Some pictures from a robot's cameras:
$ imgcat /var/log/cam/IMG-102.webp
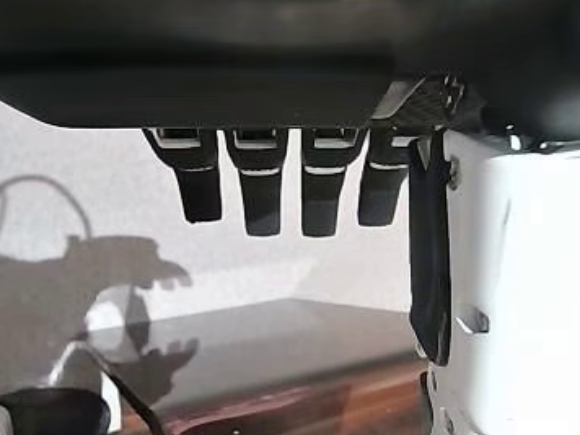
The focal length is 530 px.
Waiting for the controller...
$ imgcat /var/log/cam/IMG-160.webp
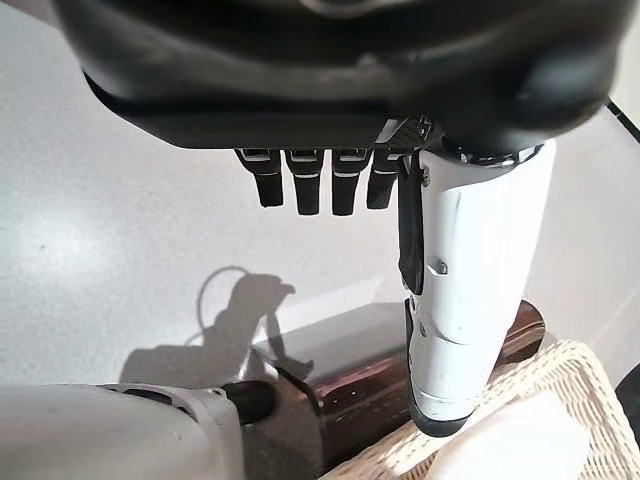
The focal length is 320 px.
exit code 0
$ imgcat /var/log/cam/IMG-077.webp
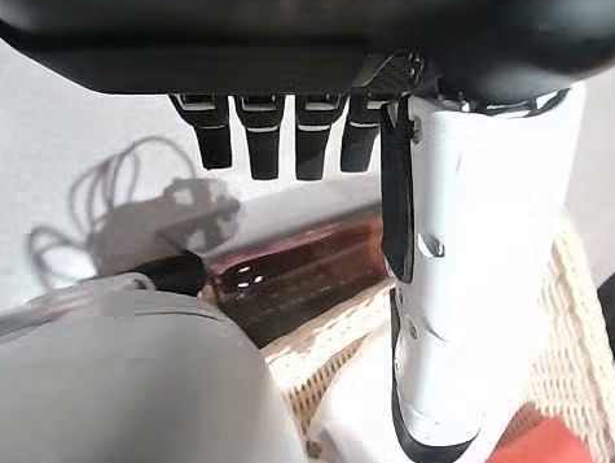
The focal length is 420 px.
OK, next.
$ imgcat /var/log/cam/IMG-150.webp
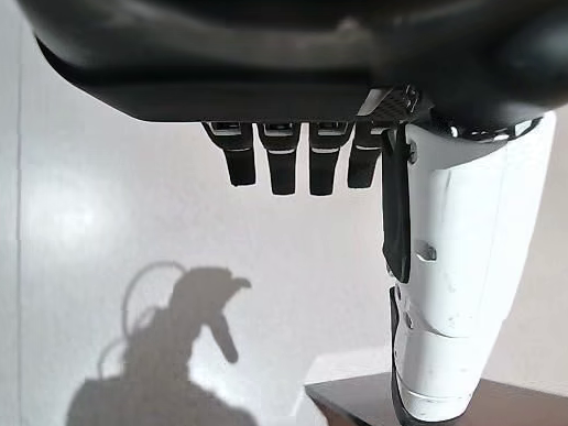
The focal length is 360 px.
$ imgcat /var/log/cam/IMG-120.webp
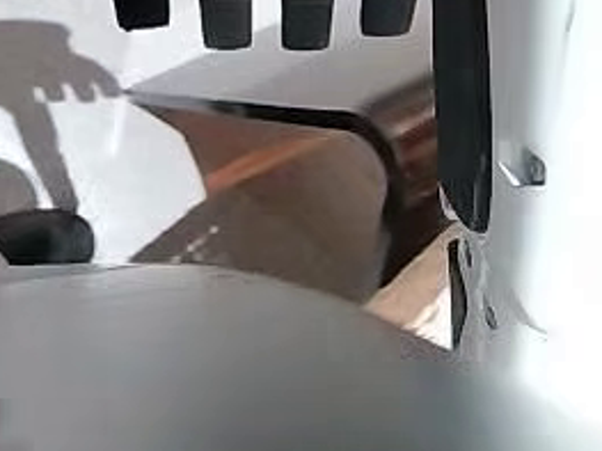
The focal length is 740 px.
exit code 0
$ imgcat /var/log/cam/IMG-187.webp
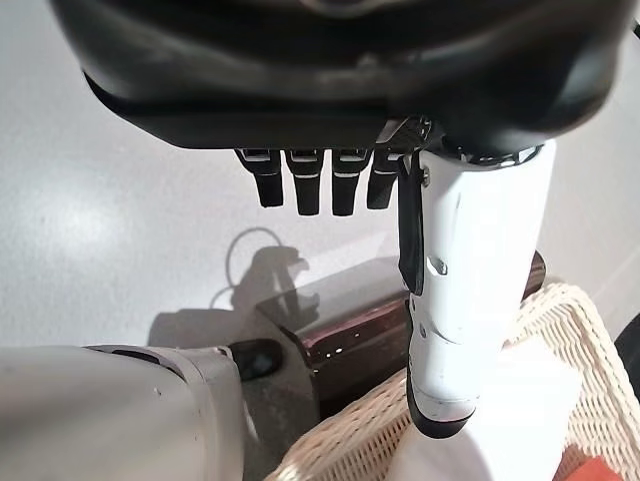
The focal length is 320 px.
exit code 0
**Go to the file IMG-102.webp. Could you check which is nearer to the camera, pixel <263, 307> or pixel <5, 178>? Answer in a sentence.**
Pixel <5, 178> is in front.

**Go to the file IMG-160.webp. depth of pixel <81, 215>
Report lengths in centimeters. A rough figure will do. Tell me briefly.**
About 56 centimetres.

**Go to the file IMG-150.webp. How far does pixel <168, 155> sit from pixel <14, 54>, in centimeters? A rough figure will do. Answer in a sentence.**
That's roughly 31 centimetres.

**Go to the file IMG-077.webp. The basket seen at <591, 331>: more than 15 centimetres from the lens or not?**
yes

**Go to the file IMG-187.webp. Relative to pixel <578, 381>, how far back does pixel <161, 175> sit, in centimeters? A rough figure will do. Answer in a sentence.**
Depth difference is 28 centimetres.

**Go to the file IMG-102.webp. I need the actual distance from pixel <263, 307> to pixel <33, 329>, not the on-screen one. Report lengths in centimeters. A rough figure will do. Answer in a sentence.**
It comes to 26 centimetres.

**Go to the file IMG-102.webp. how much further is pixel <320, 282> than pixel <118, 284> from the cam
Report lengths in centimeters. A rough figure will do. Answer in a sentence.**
I'd say 11 centimetres.

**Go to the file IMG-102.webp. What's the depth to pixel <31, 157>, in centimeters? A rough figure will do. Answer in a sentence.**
It's 57 centimetres away.

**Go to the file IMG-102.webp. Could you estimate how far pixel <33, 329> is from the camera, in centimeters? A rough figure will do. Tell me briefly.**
Estimated at 55 centimetres.

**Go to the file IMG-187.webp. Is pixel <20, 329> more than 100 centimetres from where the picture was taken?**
no

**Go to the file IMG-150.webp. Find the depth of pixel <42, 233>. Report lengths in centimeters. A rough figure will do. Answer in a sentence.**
The depth is 58 centimetres.

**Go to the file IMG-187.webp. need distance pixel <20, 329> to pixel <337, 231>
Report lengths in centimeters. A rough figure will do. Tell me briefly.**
~55 centimetres

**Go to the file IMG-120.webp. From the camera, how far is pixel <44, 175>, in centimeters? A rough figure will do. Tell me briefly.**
About 61 centimetres from the camera.

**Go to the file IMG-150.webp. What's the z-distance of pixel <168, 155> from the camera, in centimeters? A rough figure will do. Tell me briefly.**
67 centimetres.

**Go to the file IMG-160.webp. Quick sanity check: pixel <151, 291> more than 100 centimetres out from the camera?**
no

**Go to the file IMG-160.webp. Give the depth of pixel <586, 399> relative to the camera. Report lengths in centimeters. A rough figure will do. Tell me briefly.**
33 centimetres from the camera.

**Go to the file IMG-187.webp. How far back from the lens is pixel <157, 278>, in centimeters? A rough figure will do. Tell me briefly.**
Around 57 centimetres.

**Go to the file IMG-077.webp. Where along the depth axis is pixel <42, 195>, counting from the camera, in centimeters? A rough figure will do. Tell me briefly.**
Approximately 53 centimetres.

